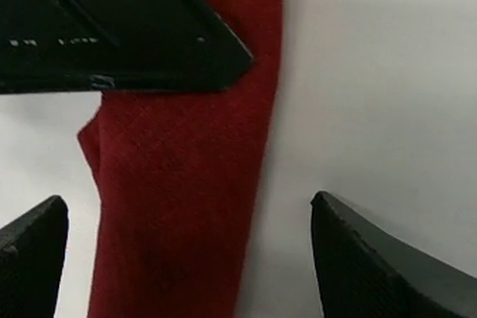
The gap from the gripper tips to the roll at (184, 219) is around 4 mm.
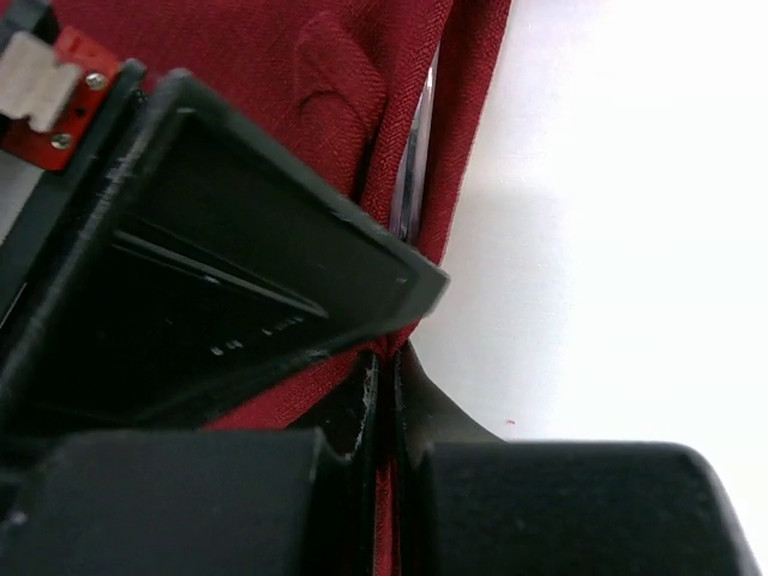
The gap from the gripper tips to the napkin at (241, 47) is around 106 mm.
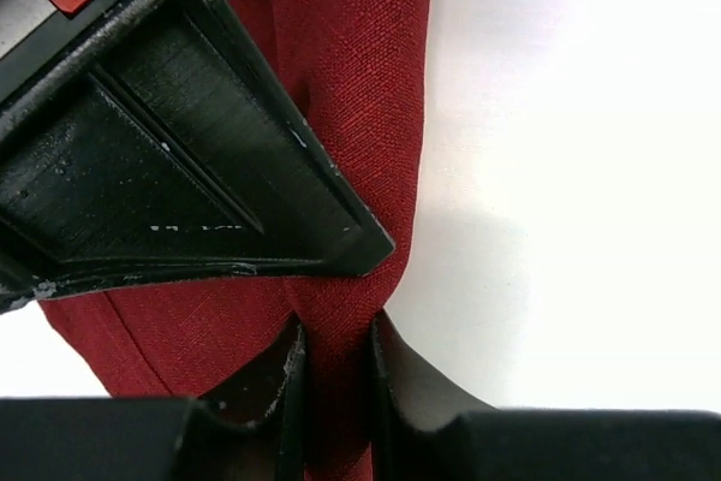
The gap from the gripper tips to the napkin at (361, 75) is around 72 mm.
